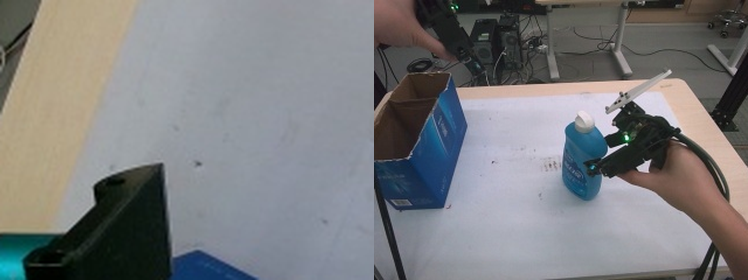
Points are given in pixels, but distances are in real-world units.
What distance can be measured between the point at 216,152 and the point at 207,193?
31 mm

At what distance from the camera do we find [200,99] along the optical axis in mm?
376

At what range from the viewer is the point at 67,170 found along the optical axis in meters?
0.43

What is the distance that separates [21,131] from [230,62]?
19.2cm

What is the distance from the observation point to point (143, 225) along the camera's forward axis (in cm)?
9.9

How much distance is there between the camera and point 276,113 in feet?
1.16

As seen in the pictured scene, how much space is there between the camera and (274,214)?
13.74 inches

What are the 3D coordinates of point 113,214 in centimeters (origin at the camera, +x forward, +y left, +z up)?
(8.9, 1.2, -1.3)

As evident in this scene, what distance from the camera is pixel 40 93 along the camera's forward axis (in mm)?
451

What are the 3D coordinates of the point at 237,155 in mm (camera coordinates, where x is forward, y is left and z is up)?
(363, -37, -11)

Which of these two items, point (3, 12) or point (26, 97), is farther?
point (3, 12)

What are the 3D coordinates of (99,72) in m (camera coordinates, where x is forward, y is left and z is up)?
(0.431, 0.066, 0.053)

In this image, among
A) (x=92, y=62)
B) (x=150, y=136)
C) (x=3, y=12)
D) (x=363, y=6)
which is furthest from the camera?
(x=3, y=12)

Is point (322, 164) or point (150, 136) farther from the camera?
point (150, 136)

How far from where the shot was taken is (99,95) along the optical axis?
16.89 inches

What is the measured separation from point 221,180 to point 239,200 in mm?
20

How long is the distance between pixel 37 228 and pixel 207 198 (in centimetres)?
15.4

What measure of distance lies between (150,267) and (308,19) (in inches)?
11.19

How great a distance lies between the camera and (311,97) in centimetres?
34.4

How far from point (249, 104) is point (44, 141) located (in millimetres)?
180

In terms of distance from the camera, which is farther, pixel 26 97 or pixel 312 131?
pixel 26 97

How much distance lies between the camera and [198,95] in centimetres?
37.7

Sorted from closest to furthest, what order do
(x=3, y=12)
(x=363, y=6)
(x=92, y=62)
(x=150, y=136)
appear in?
1. (x=363, y=6)
2. (x=150, y=136)
3. (x=92, y=62)
4. (x=3, y=12)
